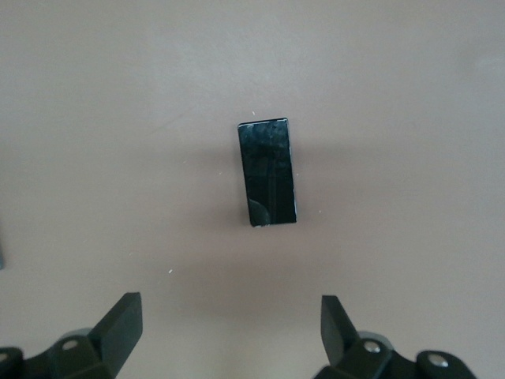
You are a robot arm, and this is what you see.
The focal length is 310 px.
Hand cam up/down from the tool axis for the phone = up
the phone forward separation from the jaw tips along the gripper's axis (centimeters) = 29.4
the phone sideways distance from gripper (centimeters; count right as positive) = +3.1
